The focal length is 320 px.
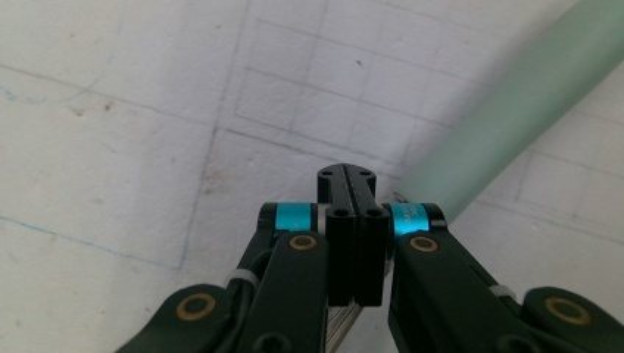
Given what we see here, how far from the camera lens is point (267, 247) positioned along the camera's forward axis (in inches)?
2.96

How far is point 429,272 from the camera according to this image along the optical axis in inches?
2.37

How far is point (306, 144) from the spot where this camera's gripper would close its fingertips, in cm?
2.8

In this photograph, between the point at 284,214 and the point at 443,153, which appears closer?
the point at 284,214

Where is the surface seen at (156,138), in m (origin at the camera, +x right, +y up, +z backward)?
(-0.064, 0.015, -0.131)

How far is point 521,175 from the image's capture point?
0.125 meters

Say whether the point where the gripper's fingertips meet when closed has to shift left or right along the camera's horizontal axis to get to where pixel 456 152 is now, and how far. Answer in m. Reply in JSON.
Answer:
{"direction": "right", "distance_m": 0.036}

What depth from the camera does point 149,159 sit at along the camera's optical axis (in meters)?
0.132

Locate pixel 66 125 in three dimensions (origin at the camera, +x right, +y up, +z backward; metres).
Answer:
(-0.102, 0.021, -0.133)

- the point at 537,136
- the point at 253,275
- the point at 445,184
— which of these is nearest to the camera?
the point at 253,275

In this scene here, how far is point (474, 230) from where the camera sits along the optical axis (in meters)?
0.127

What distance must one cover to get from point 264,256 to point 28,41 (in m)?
0.143

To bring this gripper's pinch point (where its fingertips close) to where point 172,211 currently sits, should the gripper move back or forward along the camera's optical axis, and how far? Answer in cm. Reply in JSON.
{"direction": "forward", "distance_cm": 2.0}

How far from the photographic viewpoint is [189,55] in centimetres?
12.9

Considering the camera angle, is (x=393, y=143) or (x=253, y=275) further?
(x=393, y=143)

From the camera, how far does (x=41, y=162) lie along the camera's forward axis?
5.28 inches

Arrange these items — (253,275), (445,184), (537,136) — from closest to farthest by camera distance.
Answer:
(253,275)
(445,184)
(537,136)

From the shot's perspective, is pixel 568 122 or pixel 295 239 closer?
pixel 295 239

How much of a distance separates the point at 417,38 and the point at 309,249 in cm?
9.8

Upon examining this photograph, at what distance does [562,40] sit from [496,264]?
8.2 centimetres

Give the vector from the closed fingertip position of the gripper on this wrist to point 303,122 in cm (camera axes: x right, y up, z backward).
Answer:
(-1.3, 2.8, -1.6)

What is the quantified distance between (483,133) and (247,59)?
91mm

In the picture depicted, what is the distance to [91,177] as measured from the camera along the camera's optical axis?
0.133 meters

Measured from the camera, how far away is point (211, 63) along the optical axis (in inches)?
5.06

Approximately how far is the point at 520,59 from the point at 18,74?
20.3 cm

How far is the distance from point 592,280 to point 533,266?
23 mm

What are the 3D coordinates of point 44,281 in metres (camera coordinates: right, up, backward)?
(-0.114, -0.046, -0.136)
